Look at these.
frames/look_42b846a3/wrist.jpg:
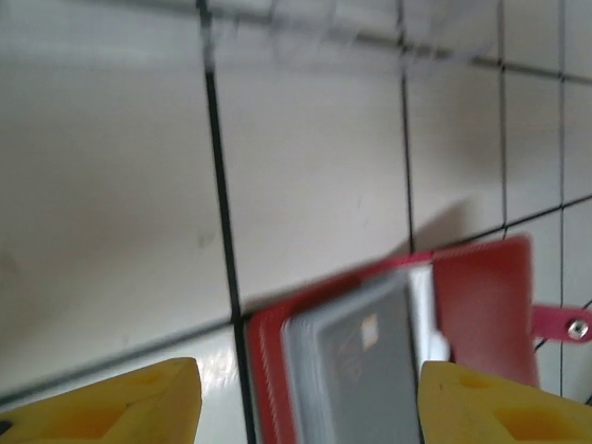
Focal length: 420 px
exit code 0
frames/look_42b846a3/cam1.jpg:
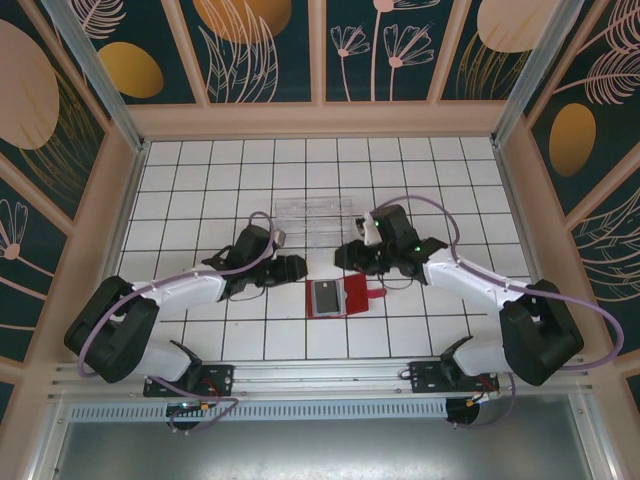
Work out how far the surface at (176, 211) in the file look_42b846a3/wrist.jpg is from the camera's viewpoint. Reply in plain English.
Looking through the camera, the surface at (176, 211) in the file look_42b846a3/wrist.jpg is about 0.13 metres away.
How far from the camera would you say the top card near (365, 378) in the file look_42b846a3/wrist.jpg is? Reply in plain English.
Relative to the camera, the top card near (365, 378) in the file look_42b846a3/wrist.jpg sits at a depth of 0.16 metres.
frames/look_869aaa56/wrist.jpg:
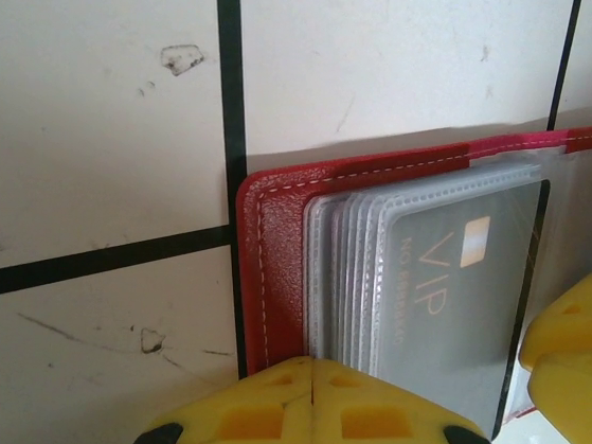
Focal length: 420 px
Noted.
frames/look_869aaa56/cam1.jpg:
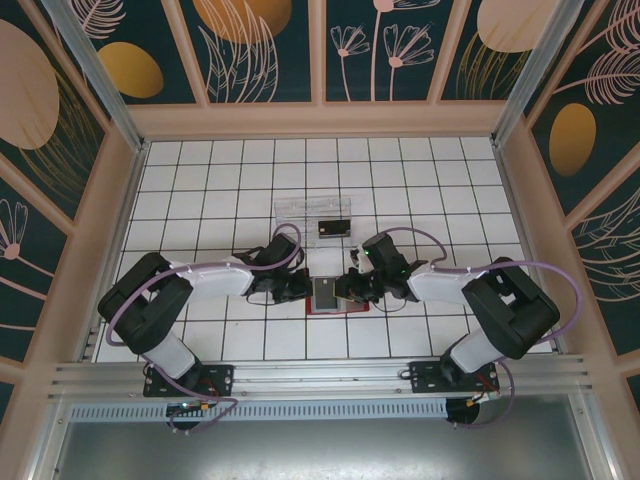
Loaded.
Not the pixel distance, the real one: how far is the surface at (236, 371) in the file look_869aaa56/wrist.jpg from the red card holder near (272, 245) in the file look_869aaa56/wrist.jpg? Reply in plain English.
The direct distance between the surface at (236, 371) in the file look_869aaa56/wrist.jpg and the red card holder near (272, 245) in the file look_869aaa56/wrist.jpg works out to 0.03 metres.
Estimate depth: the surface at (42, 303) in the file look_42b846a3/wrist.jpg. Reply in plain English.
From the look of it, the surface at (42, 303) in the file look_42b846a3/wrist.jpg is 0.11 metres from the camera.
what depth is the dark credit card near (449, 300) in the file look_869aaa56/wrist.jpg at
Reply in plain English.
The dark credit card near (449, 300) in the file look_869aaa56/wrist.jpg sits 0.10 metres from the camera.
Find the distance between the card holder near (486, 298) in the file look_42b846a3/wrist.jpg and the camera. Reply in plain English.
Looking through the camera, the card holder near (486, 298) in the file look_42b846a3/wrist.jpg is about 0.20 metres away.
